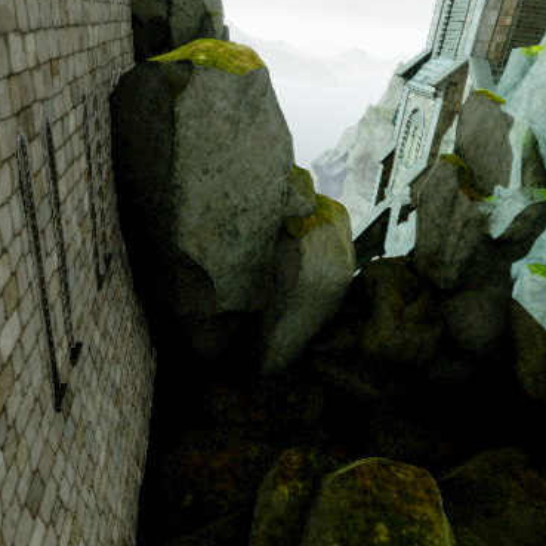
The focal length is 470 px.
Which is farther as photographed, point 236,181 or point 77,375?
point 236,181

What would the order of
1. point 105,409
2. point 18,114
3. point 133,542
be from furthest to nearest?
point 133,542, point 105,409, point 18,114

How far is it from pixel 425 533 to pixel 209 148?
7628mm

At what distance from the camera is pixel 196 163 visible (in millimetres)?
9335

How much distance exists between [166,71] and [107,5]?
2267 millimetres

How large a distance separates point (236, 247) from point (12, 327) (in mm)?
6627

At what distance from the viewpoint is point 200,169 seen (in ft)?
31.0

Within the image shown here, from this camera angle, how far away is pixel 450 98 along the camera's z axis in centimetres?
2312

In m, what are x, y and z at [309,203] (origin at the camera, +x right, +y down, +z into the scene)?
(0.88, -1.73, 11.79)

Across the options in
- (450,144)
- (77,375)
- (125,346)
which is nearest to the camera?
(77,375)

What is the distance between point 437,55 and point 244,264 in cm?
2002

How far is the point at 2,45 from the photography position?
425cm

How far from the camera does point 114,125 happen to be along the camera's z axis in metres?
10.1

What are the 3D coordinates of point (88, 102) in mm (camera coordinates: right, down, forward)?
(-3157, -2887, 7901)

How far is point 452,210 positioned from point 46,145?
33.7ft

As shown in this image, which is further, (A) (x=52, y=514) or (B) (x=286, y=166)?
(B) (x=286, y=166)

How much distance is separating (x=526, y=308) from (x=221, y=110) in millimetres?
8624

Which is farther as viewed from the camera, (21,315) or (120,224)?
(120,224)

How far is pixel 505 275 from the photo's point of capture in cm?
1248

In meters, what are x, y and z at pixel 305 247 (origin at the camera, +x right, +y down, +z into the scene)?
(0.75, -0.62, 11.56)

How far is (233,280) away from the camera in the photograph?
37.8 ft

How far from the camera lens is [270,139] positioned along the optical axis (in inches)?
405

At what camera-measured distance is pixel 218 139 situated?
30.7 ft
